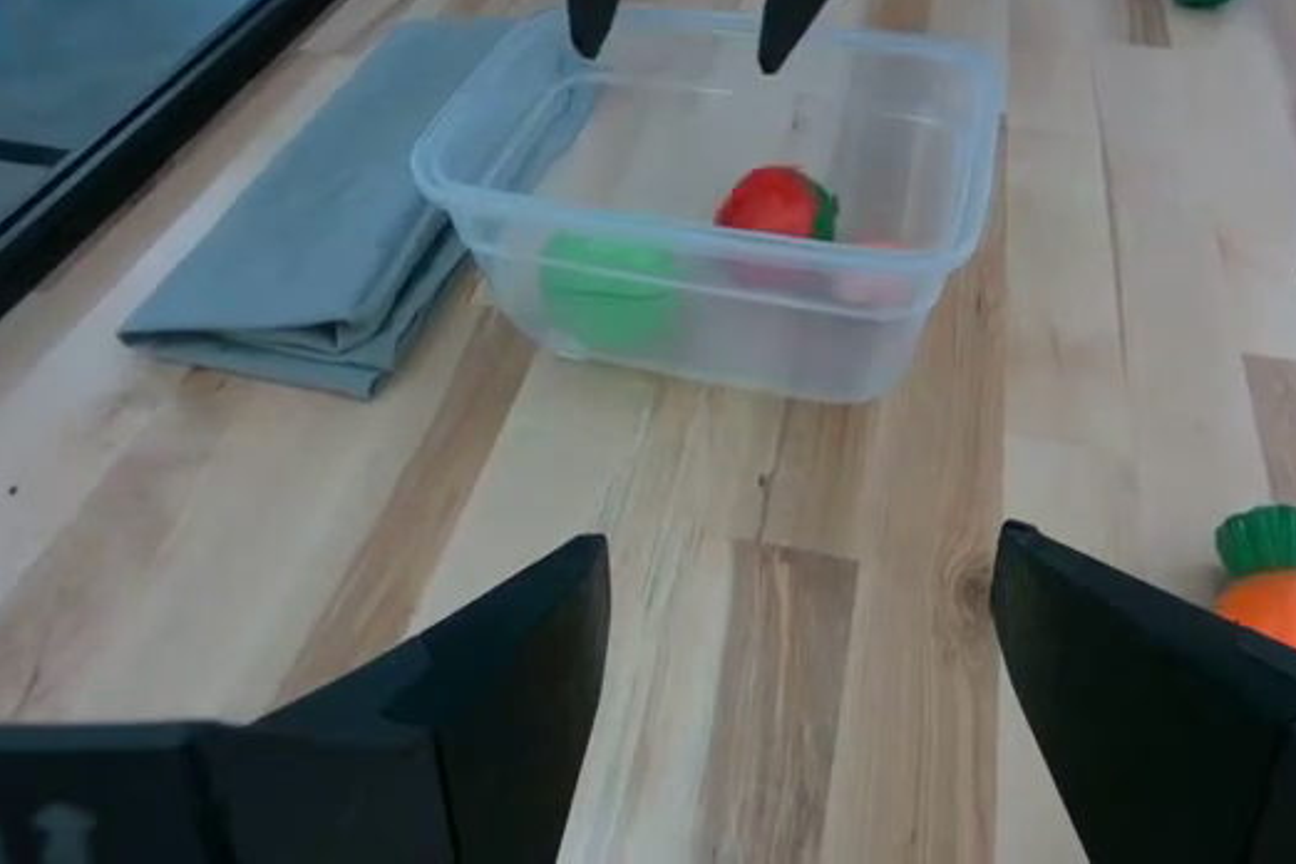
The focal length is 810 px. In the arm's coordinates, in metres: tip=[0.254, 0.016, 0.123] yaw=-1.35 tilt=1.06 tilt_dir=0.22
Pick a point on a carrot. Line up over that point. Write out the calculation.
Carrot: at (1289, 599)
Where the gripper would land: (757, 829)
Error right in the picture ≈ 0.139 m
Error up in the picture ≈ 0.045 m
Picture right, in the arm's axes = (cos(yaw), sin(yaw)) = (cos(-1.35), sin(-1.35)) = (0.219, -0.976)
Picture up, in the arm's axes = (-sin(yaw), cos(yaw)) = (0.976, 0.219)
Move = error right × picture right + error up × picture up = 0.139 × (0.219, -0.976) + 0.045 × (0.976, 0.219) = (0.074, -0.126) m
Target = tip + move = (0.254, 0.016) + (0.074, -0.126) = (0.328, -0.110) m
Distance to move = √(0.074² + (-0.126)²) = 0.146 m
Already lined up (within 0.02 m)? 0.146 ≥ 0.02, so no
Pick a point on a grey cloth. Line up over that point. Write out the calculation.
Grey cloth: at (296, 301)
Where the gripper would land: (757, 829)
Error right in the picture ≈ -0.168 m
Error up in the picture ≈ 0.172 m
Picture right, in the arm's axes = (cos(yaw), sin(yaw)) = (cos(-1.35), sin(-1.35)) = (0.219, -0.976)
Picture up, in the arm's axes = (-sin(yaw), cos(yaw)) = (0.976, 0.219)
Move = error right × picture right + error up × picture up = -0.168 × (0.219, -0.976) + 0.172 × (0.976, 0.219) = (0.131, 0.202) m
Target = tip + move = (0.254, 0.016) + (0.131, 0.202) = (0.385, 0.218) m
Distance to move = √(0.131² + 0.202²) = 0.241 m
Already lined up (within 0.02 m)? 0.241 ≥ 0.02, so no
